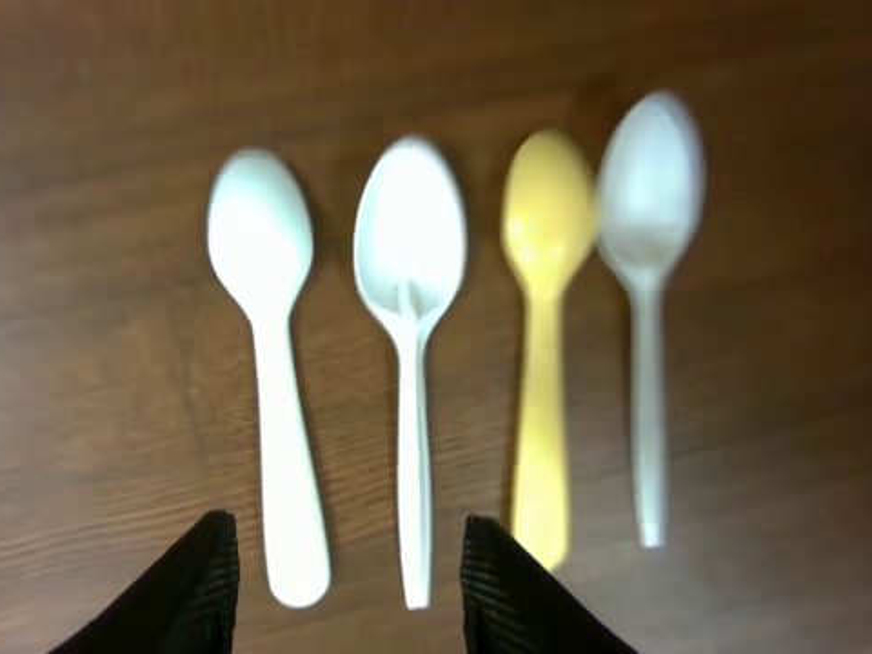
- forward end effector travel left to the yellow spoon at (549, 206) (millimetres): 129
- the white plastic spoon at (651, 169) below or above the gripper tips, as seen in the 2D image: above
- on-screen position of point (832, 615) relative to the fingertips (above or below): below
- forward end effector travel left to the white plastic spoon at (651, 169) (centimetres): 13
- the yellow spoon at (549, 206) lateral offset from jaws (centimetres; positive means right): 7
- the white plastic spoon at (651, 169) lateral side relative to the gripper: right
